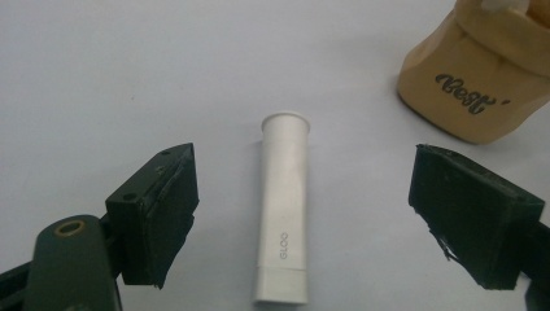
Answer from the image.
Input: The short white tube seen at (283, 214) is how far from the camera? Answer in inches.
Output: That's 4.8 inches.
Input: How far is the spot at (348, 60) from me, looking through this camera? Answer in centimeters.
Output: That's 22.5 centimeters.
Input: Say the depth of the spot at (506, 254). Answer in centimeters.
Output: Maybe 6.3 centimeters.
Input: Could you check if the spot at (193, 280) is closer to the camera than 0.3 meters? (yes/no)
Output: Yes.
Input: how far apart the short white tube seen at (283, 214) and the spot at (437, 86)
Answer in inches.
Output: ~5.2 inches
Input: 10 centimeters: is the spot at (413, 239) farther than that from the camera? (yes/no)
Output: Yes.
